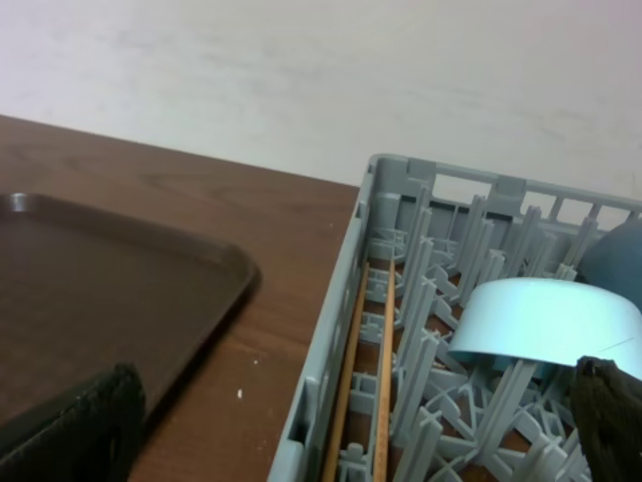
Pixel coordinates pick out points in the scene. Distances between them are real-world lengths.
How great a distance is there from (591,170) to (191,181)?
0.512m

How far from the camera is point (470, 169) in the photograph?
17.66 inches

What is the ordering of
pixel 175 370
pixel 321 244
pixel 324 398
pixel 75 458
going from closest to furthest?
pixel 75 458
pixel 324 398
pixel 175 370
pixel 321 244

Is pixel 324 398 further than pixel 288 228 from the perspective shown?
No

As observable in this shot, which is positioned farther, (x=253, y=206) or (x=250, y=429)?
(x=253, y=206)

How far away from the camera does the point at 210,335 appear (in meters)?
0.341

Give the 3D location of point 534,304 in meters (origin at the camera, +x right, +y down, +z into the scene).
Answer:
(0.117, 0.035, 0.230)

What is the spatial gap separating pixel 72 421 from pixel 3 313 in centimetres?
32.6

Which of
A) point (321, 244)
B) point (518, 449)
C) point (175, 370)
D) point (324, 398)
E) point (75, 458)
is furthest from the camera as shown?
point (321, 244)

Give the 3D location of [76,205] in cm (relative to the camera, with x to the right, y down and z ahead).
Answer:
(-24.9, -3.6, 45.7)

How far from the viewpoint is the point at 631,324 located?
22.1 centimetres

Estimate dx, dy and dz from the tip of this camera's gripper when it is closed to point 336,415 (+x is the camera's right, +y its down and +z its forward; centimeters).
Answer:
(0.4, 7.1, 16.7)

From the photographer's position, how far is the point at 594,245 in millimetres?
381

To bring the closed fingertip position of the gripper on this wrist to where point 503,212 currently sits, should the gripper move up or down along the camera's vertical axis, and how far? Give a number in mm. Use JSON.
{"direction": "up", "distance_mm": 65}

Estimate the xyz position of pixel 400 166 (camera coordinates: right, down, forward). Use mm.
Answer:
(85, -79, 456)

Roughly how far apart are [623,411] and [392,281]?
1.044ft

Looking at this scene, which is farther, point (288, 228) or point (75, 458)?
point (288, 228)

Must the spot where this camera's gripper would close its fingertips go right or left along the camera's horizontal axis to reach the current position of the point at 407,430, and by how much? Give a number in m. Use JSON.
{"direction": "right", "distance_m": 0.048}

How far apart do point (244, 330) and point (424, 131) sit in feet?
1.127

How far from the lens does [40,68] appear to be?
63.8 centimetres

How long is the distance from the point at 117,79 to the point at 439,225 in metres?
0.482

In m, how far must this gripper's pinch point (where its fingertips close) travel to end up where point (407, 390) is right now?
0.167

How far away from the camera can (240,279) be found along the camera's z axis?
406mm

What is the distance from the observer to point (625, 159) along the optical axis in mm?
512

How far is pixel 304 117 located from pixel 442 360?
0.373 m

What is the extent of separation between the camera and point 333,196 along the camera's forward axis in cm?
58.0

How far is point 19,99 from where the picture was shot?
67.4cm
